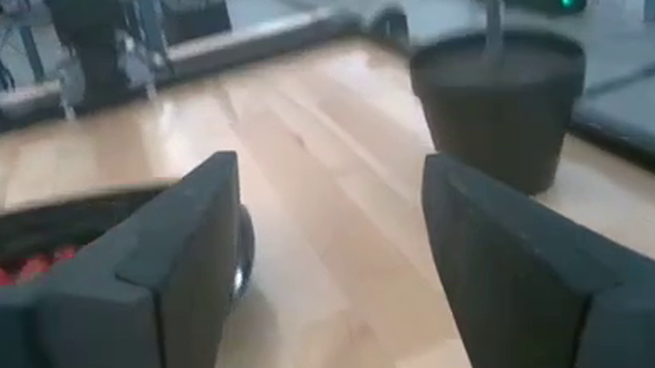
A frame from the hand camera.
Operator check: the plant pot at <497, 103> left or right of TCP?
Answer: right
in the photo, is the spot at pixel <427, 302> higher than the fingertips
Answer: no
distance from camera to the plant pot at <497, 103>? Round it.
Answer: 0.33 metres
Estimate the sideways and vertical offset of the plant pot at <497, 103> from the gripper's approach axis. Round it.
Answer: right by 0.12 metres and down by 0.06 metres
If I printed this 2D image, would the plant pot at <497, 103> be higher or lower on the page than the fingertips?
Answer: higher
